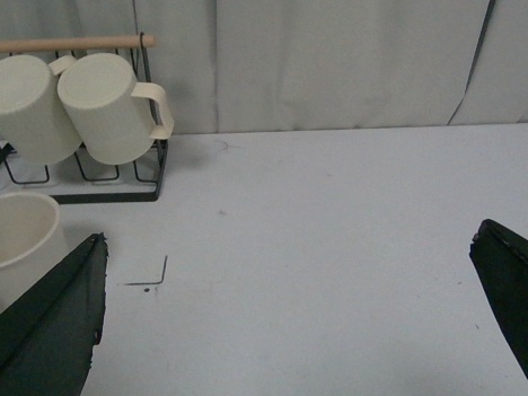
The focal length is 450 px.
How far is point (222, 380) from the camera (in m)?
0.34
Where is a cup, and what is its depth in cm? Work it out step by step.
Pixel: (103, 96)
Edges: (90, 55), (143, 152)
Apparent size = √((143 − 90)² + (152 − 55)²) = 111 px
Real size ≈ 11.4 cm
Depth = focal length × real size ÷ apparent size = 450 × 11.4 ÷ 111 = 46.2 cm
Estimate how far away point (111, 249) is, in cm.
45.8
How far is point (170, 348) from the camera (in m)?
0.36
